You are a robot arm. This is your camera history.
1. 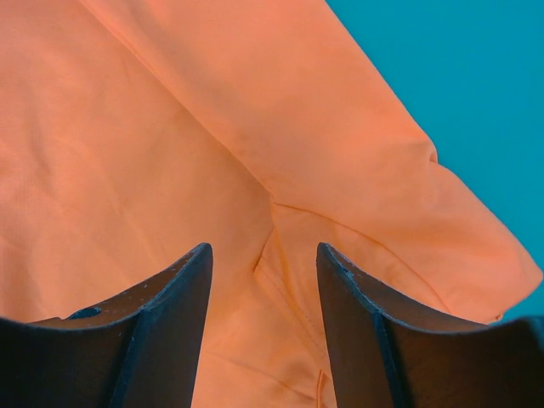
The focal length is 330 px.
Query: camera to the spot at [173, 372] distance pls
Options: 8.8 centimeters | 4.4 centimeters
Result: 8.8 centimeters
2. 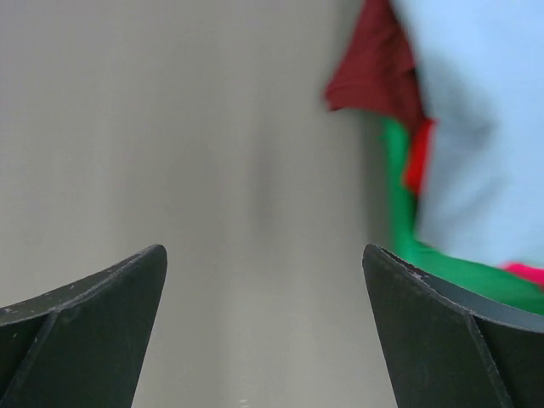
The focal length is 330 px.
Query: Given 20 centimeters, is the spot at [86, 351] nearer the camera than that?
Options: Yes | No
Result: Yes
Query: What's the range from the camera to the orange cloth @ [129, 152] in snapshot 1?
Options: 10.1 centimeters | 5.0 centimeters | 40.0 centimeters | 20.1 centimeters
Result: 20.1 centimeters
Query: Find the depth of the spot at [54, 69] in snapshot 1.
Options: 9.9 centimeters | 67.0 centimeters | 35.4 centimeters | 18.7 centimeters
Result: 18.7 centimeters
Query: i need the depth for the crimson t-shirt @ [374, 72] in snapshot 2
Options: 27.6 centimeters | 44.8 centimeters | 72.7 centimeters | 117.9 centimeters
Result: 27.6 centimeters
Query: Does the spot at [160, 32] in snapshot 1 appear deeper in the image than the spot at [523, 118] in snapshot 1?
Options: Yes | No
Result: No
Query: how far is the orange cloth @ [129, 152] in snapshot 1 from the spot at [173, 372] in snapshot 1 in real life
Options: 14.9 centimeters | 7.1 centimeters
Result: 14.9 centimeters
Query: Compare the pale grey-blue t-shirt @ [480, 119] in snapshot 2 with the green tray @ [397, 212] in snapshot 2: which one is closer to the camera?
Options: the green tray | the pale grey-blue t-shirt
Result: the pale grey-blue t-shirt
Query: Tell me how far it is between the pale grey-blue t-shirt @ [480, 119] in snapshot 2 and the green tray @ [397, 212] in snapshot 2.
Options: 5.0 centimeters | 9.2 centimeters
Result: 9.2 centimeters
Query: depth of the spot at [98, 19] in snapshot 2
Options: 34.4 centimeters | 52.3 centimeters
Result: 34.4 centimeters
